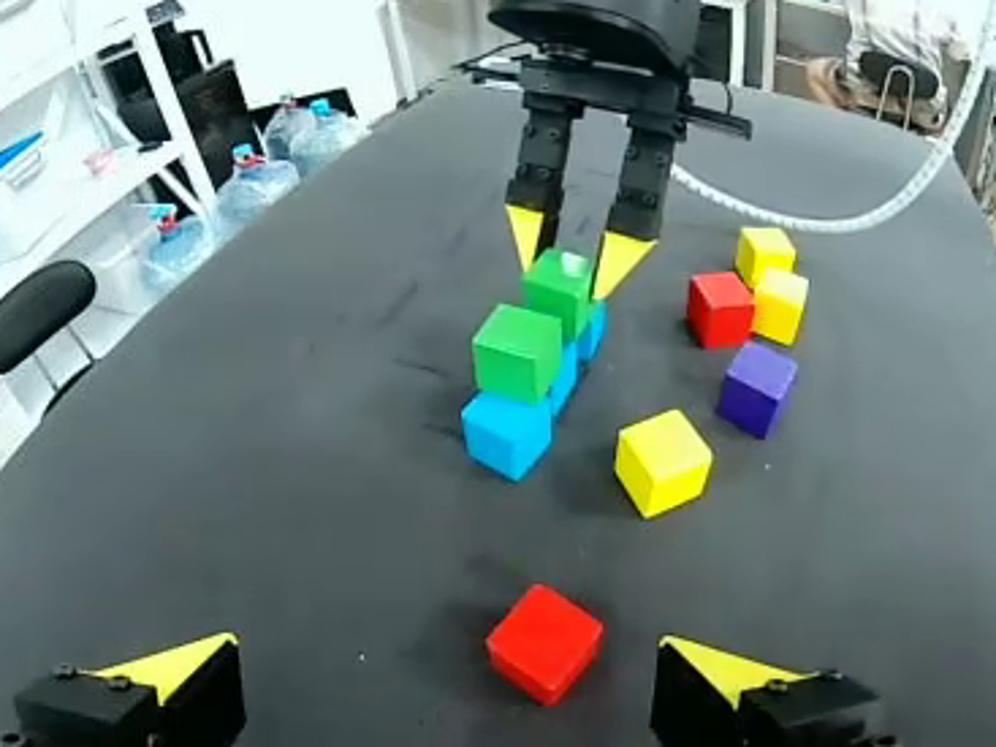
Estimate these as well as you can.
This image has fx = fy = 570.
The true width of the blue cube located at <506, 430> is 0.04m.
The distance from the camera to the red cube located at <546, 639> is 0.19m.
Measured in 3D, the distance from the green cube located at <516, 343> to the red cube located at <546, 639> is 0.12m.
